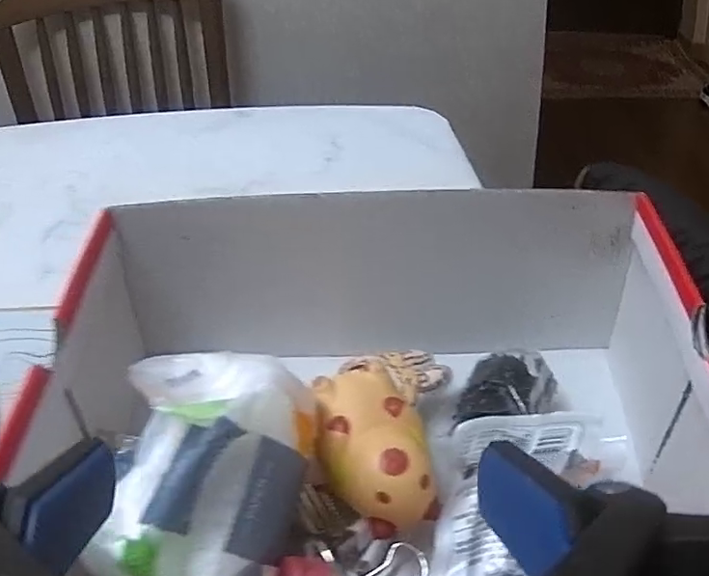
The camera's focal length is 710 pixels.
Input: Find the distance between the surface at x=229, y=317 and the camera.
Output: 393 mm
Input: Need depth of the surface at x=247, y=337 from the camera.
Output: 401 mm
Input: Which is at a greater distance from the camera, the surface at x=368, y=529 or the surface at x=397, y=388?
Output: The surface at x=397, y=388
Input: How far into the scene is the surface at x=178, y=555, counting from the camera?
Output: 231 mm
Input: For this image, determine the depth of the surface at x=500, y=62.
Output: 1324 mm
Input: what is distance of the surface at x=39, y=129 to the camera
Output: 677 mm
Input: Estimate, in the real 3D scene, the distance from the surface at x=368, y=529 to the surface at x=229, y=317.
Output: 150 mm
